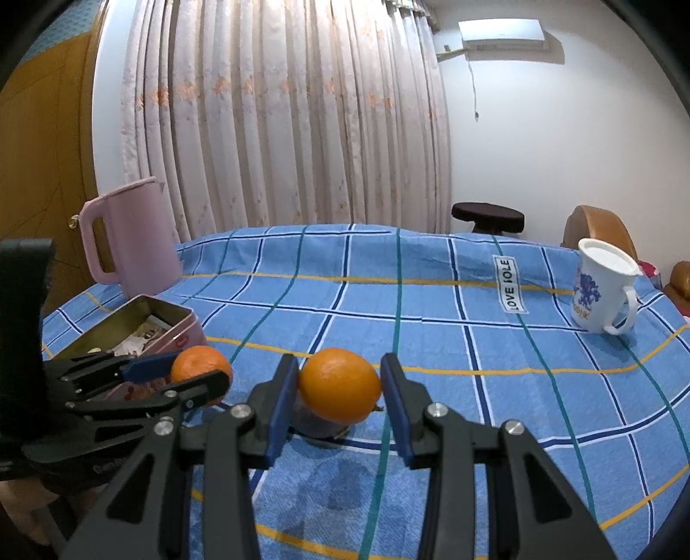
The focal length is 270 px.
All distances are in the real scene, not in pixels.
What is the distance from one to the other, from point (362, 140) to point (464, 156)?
4.146 ft

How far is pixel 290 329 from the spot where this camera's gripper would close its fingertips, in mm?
165

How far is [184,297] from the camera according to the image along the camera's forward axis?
0.38 meters

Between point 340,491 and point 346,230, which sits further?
point 346,230

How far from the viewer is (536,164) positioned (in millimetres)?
1578

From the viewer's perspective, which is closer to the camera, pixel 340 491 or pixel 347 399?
pixel 347 399

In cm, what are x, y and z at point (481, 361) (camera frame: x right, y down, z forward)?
(13.2, 6.1, 21.2)

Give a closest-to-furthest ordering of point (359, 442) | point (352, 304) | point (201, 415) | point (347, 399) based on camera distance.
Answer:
point (347, 399)
point (359, 442)
point (201, 415)
point (352, 304)

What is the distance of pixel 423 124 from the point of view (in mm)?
1730

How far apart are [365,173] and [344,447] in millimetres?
1608

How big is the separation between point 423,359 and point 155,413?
0.21 m

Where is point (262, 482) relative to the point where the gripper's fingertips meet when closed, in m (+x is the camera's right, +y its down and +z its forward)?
(-0.049, 0.085, 0.005)

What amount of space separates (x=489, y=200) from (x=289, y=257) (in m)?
2.37

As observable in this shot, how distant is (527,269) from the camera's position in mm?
299

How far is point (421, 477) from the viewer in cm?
12.9

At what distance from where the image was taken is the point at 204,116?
84.4 centimetres

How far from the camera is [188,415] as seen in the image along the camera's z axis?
180 mm

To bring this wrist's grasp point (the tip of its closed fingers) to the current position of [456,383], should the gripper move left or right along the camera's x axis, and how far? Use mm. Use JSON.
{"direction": "right", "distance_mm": 98}

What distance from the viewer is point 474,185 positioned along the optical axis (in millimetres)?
2086

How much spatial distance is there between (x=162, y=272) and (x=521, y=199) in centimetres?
257.2

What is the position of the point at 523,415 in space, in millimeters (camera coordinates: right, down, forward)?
(143, 93, 149)

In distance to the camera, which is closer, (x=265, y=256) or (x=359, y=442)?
(x=359, y=442)

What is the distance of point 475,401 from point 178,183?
46.14 inches

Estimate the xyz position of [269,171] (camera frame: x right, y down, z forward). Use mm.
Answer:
(-334, -615, 1185)

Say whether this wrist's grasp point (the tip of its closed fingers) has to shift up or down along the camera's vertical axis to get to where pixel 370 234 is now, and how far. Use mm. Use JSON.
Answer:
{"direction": "up", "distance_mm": 126}

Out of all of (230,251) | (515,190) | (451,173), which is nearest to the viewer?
(230,251)

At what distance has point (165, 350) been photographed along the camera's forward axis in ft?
0.69
